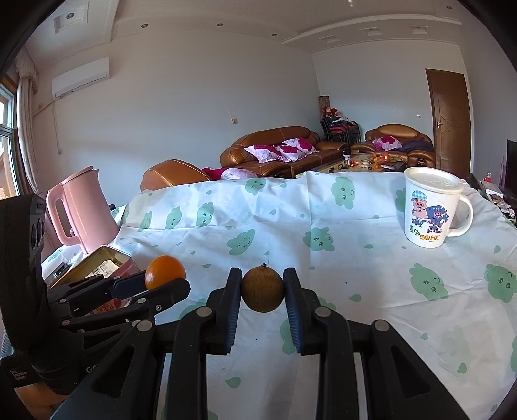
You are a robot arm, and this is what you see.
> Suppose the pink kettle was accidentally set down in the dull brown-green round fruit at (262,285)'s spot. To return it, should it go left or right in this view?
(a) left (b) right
(a)
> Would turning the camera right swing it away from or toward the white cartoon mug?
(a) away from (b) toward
(b)
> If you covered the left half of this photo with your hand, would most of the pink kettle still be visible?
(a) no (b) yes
(a)
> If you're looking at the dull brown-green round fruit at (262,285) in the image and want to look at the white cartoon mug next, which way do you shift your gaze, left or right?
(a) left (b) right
(b)
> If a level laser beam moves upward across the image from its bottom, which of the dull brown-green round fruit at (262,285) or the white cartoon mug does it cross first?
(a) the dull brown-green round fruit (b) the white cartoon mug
(a)
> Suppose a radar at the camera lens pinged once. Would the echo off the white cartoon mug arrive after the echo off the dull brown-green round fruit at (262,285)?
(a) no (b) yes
(b)
